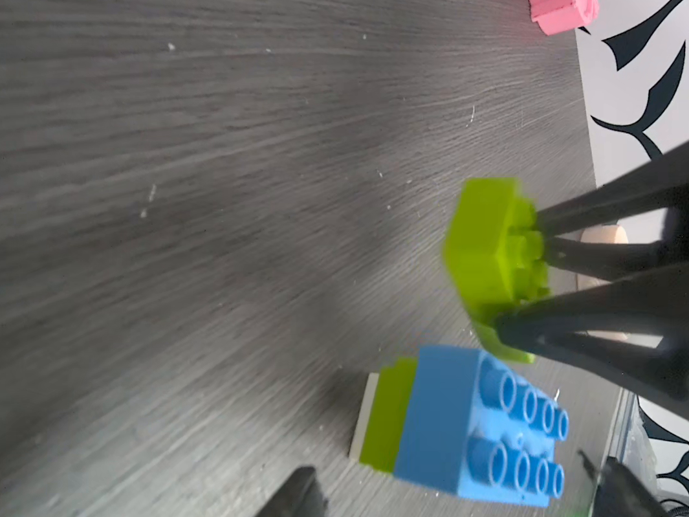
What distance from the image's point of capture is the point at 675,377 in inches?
4.42

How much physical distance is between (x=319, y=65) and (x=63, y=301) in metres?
0.112

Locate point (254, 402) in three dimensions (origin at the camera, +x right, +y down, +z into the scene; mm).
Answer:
(-26, 42, 149)

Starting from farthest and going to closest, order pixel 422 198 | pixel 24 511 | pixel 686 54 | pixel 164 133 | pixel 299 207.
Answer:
pixel 686 54 > pixel 422 198 > pixel 299 207 > pixel 164 133 > pixel 24 511

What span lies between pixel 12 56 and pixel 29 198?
2.9cm

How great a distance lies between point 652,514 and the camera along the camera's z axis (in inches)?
2.61

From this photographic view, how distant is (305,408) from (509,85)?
0.270 meters

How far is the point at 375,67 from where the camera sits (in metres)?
0.200

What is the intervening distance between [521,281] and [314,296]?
78 mm

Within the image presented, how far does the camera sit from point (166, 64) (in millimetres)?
135

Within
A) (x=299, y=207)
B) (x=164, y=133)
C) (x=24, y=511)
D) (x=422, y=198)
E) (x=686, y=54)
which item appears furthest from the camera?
(x=686, y=54)

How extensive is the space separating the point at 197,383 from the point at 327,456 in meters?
0.059

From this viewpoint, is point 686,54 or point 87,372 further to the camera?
point 686,54

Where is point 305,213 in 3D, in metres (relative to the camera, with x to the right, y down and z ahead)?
(-0.012, -0.016, 0.167)

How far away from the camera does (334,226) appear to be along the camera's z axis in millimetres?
177

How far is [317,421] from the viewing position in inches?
6.54

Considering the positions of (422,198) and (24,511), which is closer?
(24,511)

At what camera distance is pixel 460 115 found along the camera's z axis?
256mm

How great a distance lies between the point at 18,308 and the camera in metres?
0.112

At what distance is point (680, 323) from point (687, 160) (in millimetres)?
56

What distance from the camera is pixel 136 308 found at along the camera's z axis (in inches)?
5.00

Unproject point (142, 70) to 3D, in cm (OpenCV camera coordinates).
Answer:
(-5.1, -4.7, 13.0)
